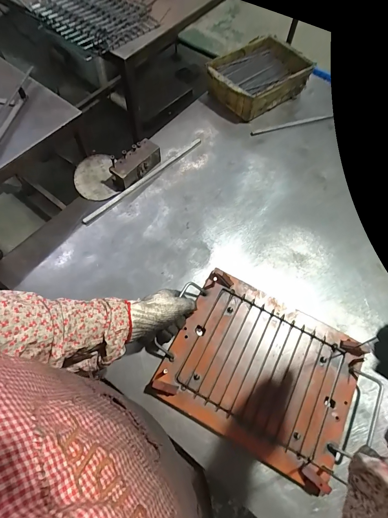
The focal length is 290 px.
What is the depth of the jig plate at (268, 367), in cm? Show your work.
Endpoints: (165, 356), (348, 456)
Physical size ≈ 35.7 cm
Apparent size = √((348 − 165)² + (456 − 356)²) = 209 px
Depth = focal length × physical size ÷ apparent size = 290 × 35.7 ÷ 209 = 49.5 cm
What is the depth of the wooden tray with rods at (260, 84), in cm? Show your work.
Endpoints: (216, 99), (302, 54)
Physical size ≈ 27.0 cm
Apparent size = √((302 − 216)² + (99 − 54)²) = 97 px
Depth = focal length × physical size ÷ apparent size = 290 × 27.0 ÷ 97 = 80.7 cm
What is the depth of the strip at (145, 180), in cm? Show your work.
Endpoints: (83, 224), (200, 139)
Physical size ≈ 34.0 cm
Apparent size = √((200 − 83)² + (224 − 139)²) = 145 px
Depth = focal length × physical size ÷ apparent size = 290 × 34.0 ÷ 145 = 68.0 cm
